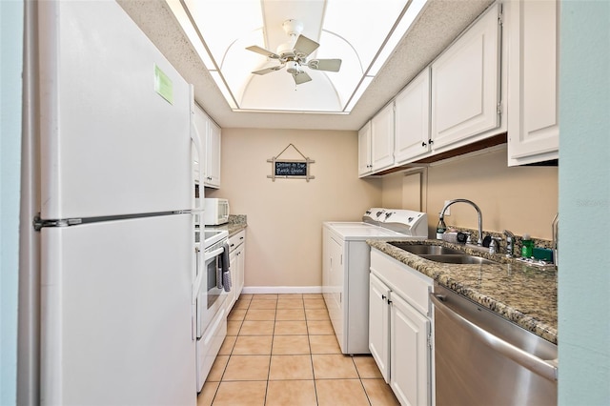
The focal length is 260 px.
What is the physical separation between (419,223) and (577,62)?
76.4 inches

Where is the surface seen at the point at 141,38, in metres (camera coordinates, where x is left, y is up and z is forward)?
(0.50, 0.50, 0.81)

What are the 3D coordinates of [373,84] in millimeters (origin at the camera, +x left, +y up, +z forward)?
(-567, 987, 2199)

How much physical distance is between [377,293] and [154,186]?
1.59 metres

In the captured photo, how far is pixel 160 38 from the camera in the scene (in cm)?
164

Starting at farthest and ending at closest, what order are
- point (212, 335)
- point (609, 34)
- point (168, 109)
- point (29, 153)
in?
point (212, 335)
point (168, 109)
point (29, 153)
point (609, 34)

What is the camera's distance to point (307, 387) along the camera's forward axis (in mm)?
1797

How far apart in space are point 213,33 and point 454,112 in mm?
1766

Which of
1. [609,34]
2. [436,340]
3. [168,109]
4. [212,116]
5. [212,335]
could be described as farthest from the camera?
[212,116]

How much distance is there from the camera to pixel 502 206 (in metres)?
1.62

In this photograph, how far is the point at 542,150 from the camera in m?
1.02

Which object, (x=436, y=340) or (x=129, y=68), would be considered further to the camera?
(x=436, y=340)

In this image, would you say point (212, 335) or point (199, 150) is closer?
point (199, 150)

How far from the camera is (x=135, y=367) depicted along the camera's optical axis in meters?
0.77

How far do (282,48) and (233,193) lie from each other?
2140mm

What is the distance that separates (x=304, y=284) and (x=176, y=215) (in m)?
2.84

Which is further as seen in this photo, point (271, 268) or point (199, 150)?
point (271, 268)

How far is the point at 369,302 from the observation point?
6.93 ft

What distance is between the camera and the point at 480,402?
2.78 feet

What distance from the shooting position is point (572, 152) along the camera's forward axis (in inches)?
16.1

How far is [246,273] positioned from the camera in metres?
3.60

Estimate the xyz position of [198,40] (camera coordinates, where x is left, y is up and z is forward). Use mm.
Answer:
(668, 1022, 1662)

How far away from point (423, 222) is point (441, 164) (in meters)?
0.52
